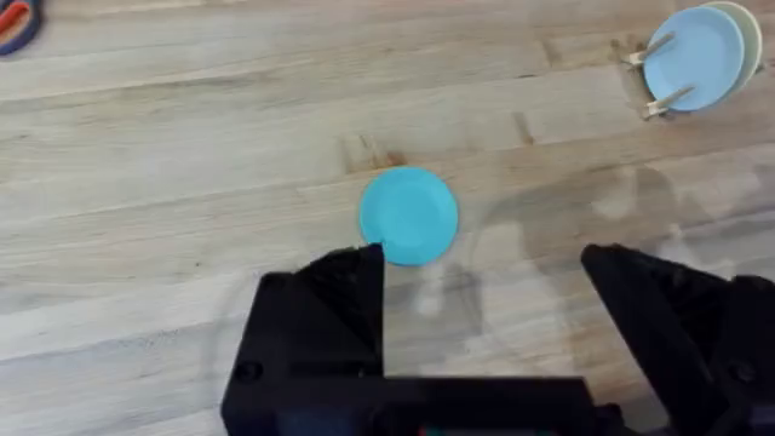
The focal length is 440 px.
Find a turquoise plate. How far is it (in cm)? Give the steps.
Pixel: (411, 216)
Opposite edges: (359, 216), (457, 216)
Span in the image = 457 - 359 = 98 px
Physical span ≈ 11.5 cm
Depth = focal length × physical span / span in the image = 440 × 11.5 / 98 = 51.6 cm
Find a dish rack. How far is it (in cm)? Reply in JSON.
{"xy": [658, 108], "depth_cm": 55.6}
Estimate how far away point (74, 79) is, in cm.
49.5
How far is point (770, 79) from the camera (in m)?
0.603
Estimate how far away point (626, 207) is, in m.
0.551
